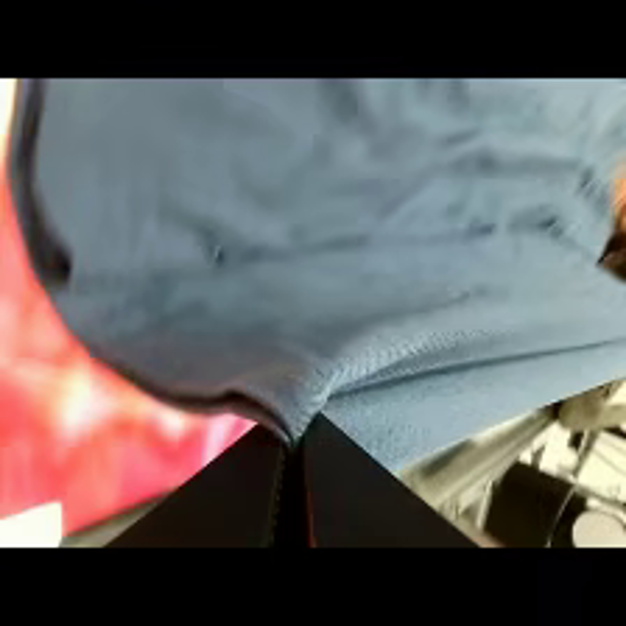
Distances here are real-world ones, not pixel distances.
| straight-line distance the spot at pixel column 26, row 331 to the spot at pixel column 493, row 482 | 60.0 cm |
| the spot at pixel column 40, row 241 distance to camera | 24.5 cm |
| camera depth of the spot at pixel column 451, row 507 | 65.2 cm |
